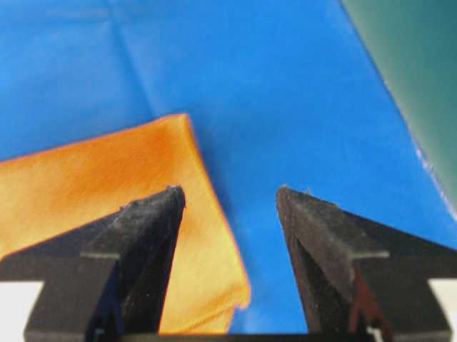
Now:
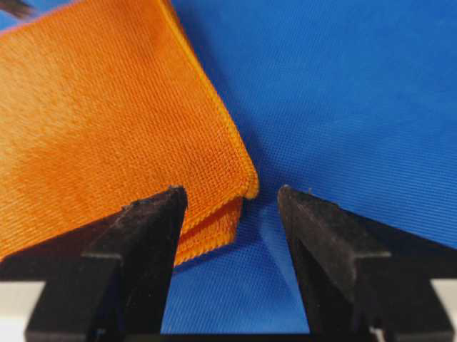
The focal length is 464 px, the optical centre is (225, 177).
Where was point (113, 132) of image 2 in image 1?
hidden
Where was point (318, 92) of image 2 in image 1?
hidden
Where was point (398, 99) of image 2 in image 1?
hidden
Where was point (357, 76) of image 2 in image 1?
hidden
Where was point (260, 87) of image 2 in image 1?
[251, 218]
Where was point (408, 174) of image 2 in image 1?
hidden
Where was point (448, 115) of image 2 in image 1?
hidden
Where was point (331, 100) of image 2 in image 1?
hidden
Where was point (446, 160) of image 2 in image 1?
hidden
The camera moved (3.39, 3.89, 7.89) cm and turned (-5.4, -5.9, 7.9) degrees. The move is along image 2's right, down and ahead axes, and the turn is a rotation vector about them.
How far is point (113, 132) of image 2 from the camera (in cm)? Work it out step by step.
Match in image 1: hidden, so can't triangulate
Depth: about 22.0 cm
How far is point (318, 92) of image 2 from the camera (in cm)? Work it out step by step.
Match in image 1: hidden, so can't triangulate
Depth: about 23.0 cm
